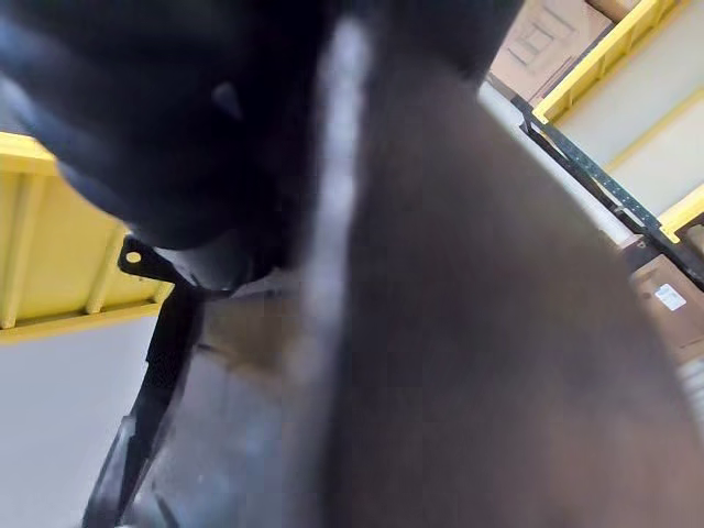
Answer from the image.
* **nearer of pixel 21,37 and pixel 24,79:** pixel 21,37
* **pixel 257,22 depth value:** 2.9 inches
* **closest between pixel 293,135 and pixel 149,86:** pixel 149,86
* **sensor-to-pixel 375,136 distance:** 4.0 inches
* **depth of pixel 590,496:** 4.5 inches
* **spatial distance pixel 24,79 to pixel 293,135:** 2.6 inches
